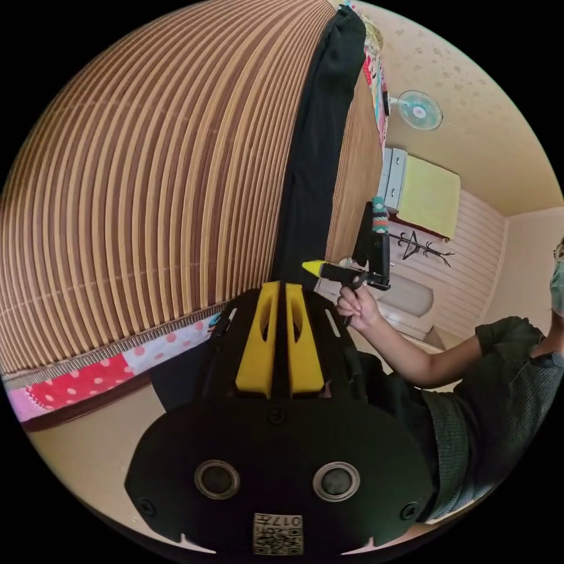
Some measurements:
Query: Estimate how far from the lens the surface at 350,249 is. [cm] Roughly is fine. Use a full sentence.
Result: By my estimate, the surface at 350,249 is 84 cm from the camera.
Query: Estimate the distance that separates the surface at 350,249 and the surface at 371,195. [cm] Roughly is fine. Use a full sentence.
Result: The surface at 350,249 and the surface at 371,195 sit about 39 cm from each other.
Query: Depth of the surface at 371,195 from the viewer, in cm? Roughly is fine. Use a full sentence.
Result: The range from the camera to the surface at 371,195 is 83 cm.
